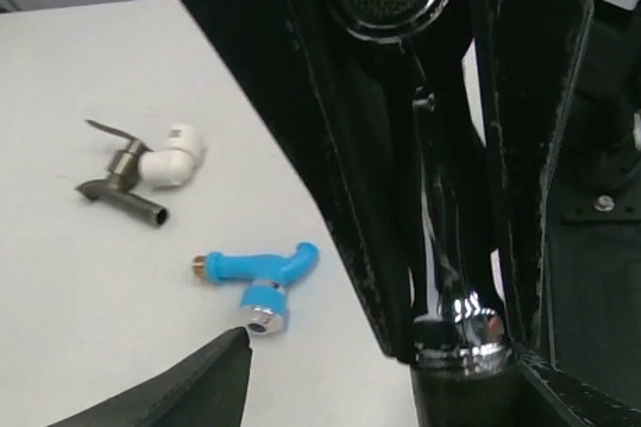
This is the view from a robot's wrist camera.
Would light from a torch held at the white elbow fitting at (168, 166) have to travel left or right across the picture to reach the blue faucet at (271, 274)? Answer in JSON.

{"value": "right"}

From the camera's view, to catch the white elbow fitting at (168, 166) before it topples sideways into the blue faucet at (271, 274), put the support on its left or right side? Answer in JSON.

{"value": "right"}

